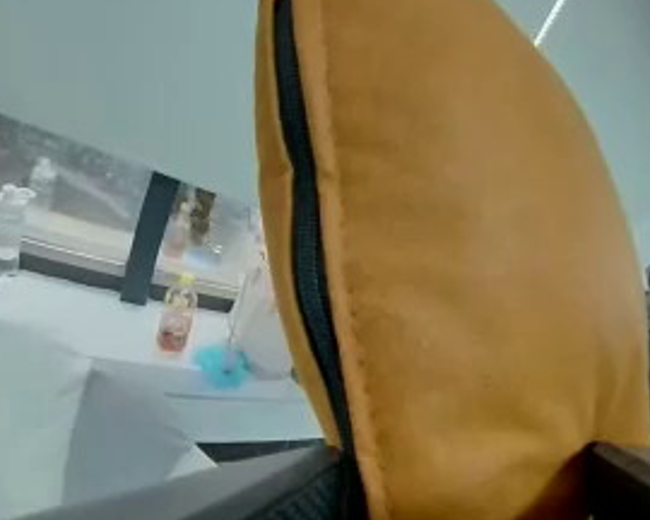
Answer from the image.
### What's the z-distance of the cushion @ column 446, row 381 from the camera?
It's roughly 68 millimeters from the lens.

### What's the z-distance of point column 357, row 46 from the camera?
It's roughly 74 millimeters from the lens.

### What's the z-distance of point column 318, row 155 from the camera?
It's roughly 73 millimeters from the lens.

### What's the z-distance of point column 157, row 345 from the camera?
It's roughly 1017 millimeters from the lens.

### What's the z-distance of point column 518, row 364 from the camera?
It's roughly 70 millimeters from the lens.

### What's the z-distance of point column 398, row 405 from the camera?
It's roughly 66 millimeters from the lens.

